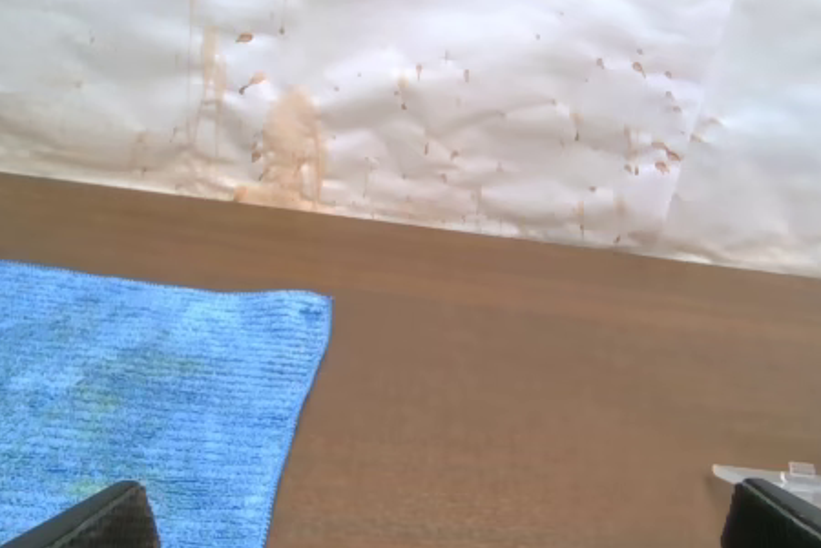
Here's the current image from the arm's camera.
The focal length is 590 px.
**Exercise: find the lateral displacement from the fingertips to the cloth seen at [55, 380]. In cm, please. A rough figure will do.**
Just about 23 centimeters left.

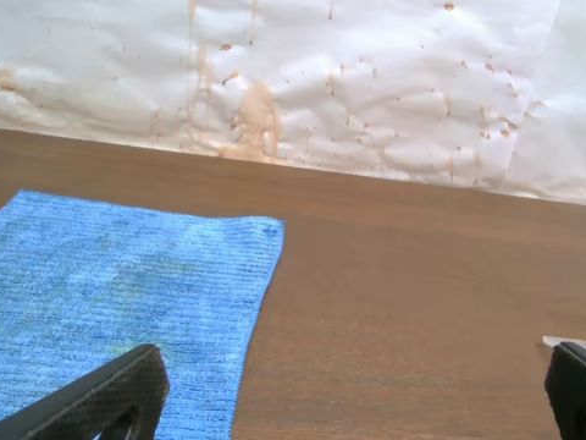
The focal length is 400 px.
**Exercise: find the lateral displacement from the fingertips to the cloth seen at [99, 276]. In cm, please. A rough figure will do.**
Just about 23 centimeters left.

